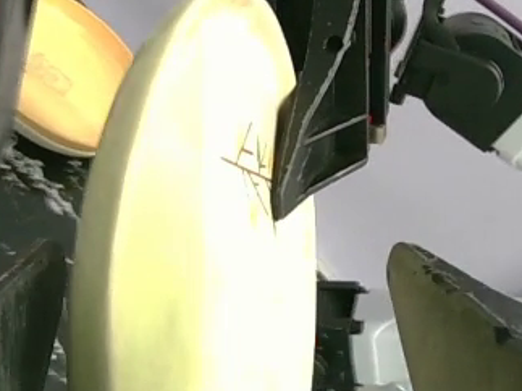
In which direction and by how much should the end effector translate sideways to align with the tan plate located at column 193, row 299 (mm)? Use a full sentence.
Taken left-right from the claw, the tan plate located at column 193, row 299 is located 10 mm to the left.
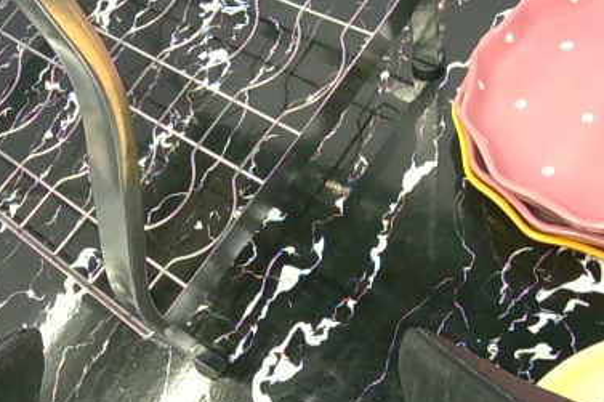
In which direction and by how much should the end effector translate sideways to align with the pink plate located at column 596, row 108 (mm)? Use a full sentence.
Taken left-right from the claw, the pink plate located at column 596, row 108 is located 214 mm to the right.
